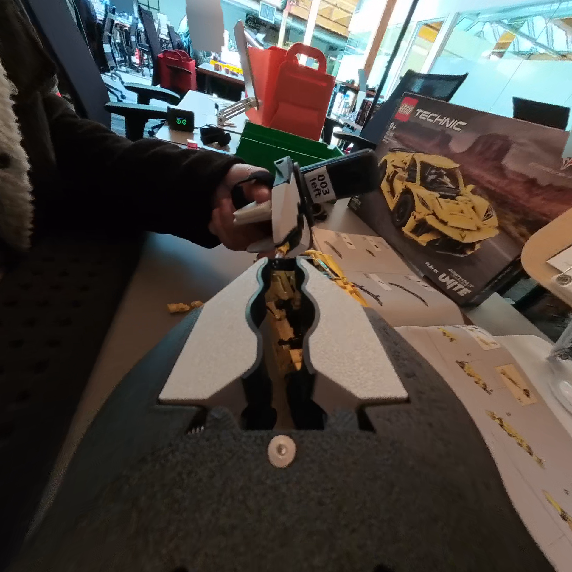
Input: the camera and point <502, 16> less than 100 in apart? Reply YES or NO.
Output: NO.
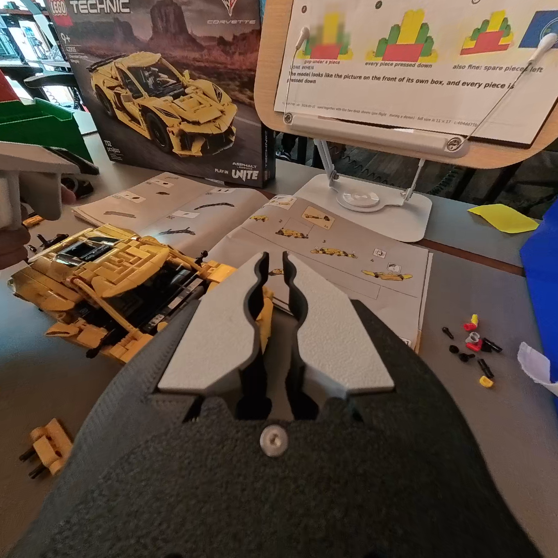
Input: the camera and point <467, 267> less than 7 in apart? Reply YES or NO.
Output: NO.
